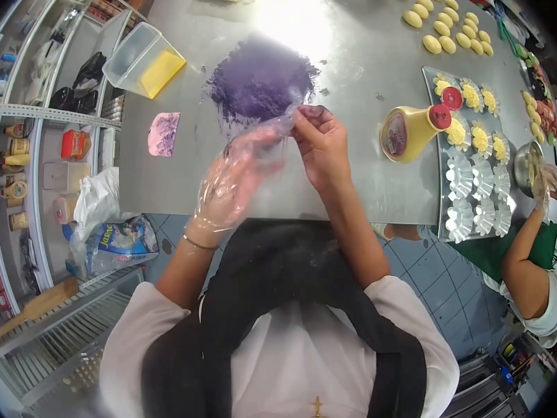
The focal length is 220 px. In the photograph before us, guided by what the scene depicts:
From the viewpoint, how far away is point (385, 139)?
15.09 inches

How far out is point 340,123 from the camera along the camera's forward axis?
26.9 cm

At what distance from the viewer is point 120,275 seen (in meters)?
1.296

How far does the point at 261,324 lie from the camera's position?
18.7cm

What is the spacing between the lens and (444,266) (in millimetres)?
1317

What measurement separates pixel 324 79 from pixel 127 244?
151.2 cm

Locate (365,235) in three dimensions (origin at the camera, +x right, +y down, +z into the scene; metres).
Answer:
(0.133, 0.041, 0.309)

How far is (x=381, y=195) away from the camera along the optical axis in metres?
0.436

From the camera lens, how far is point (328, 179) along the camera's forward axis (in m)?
0.269

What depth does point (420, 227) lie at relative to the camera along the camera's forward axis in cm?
90.7

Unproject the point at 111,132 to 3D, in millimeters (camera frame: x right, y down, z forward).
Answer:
(-1241, -593, 1174)

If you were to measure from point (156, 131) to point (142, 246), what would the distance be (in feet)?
4.077

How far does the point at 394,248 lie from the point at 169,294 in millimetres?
1418

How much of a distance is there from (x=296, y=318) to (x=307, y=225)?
10.10 inches

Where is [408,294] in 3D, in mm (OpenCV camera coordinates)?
(213, 135, 280)

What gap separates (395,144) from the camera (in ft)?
1.145
